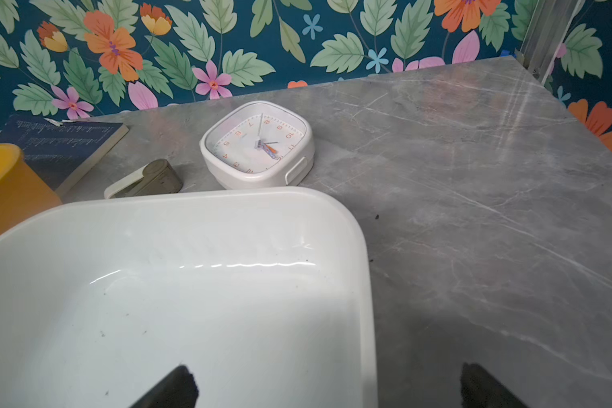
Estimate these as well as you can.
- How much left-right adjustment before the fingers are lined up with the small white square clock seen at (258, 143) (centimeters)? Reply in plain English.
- The lateral shift required before the jaws line up with the small white square clock seen at (258, 143) is 5.9 centimeters left.
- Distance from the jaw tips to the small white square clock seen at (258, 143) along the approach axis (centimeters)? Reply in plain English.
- Moving straight along its axis, the tool tip reaches the level of the small white square clock seen at (258, 143) after 19.4 centimeters.
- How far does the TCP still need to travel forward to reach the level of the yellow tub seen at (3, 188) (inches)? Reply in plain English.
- The yellow tub seen at (3, 188) lies ahead of the gripper tips, along the gripper axis, by 5.8 inches.
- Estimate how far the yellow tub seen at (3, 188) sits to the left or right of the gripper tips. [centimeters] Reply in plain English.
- To line the gripper up with the yellow tub seen at (3, 188), it needs to move 26.3 centimeters left.
